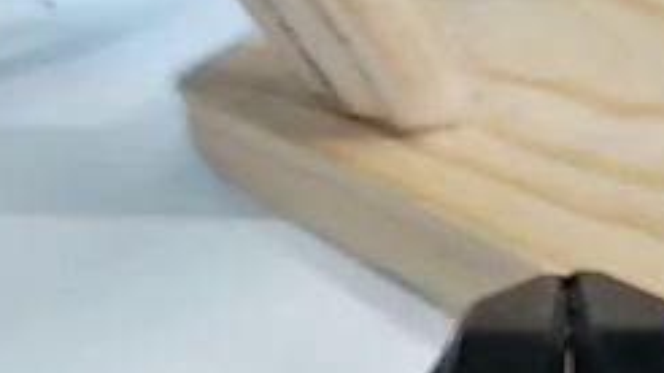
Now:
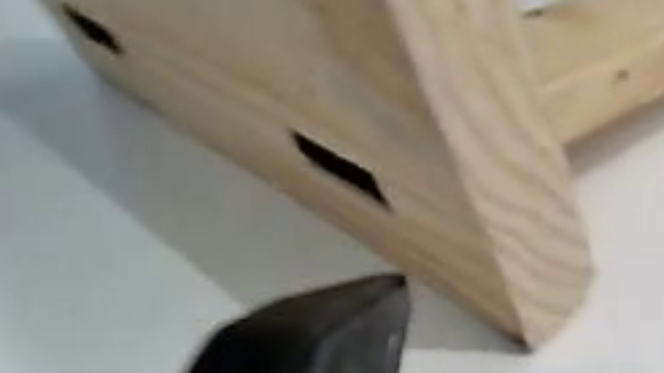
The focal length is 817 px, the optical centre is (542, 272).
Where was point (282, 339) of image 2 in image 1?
on the gripper
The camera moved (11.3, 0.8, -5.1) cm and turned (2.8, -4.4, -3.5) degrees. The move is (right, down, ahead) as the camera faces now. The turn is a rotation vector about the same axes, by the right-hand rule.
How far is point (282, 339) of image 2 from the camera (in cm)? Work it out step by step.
Match in image 1: it moves with the camera, so can't triangulate
Depth ≈ 7.5 cm
